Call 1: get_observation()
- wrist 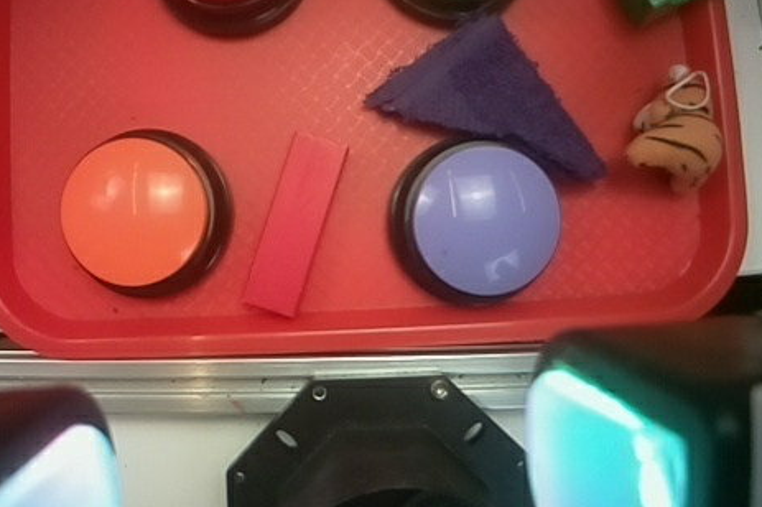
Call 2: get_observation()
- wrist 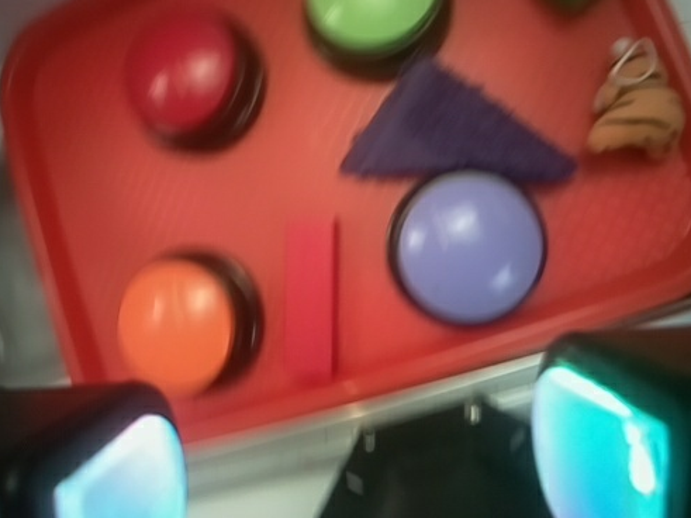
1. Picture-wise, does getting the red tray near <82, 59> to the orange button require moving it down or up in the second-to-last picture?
down
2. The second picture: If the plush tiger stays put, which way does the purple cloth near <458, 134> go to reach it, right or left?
right
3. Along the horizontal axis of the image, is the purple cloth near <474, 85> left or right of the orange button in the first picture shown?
right
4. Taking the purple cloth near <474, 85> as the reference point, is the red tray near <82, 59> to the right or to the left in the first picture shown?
left
